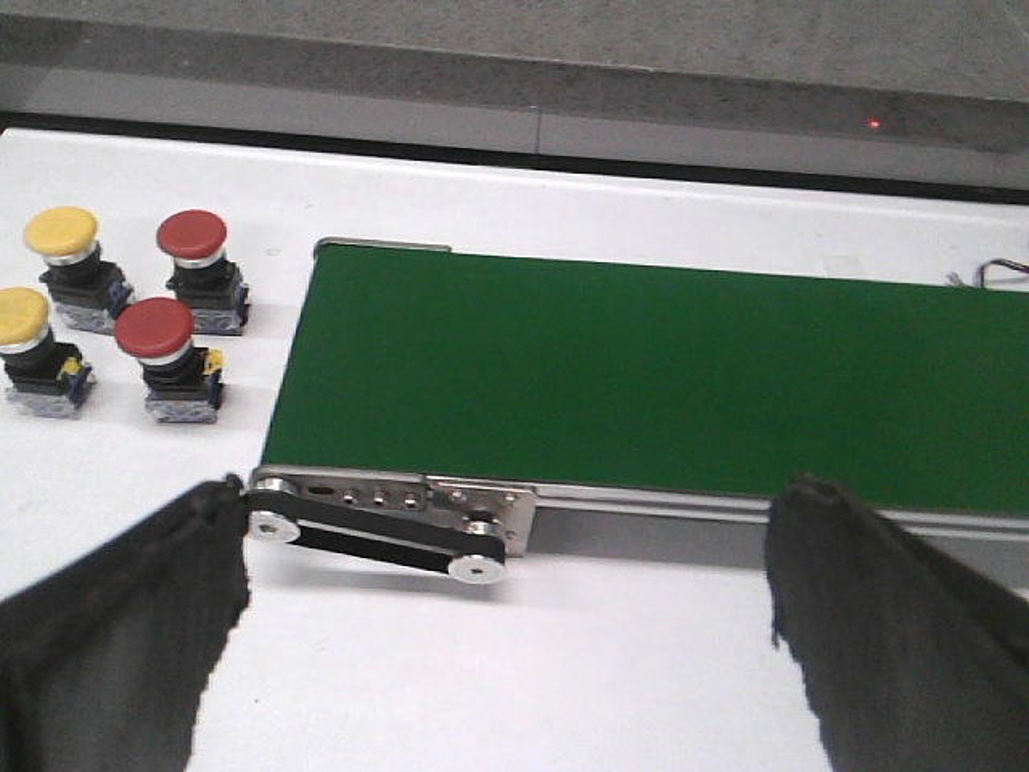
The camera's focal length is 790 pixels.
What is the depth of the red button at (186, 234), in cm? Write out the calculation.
Physical size: about 3.6 cm
Opposite edges: (158, 234), (225, 234)
Apparent size = 225 - 158 = 67 px
Depth = focal length * physical size / apparent size = 790 * 3.6 / 67 = 42.4 cm
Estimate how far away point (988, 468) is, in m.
0.384
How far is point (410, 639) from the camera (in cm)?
38.2
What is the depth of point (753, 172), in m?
0.624
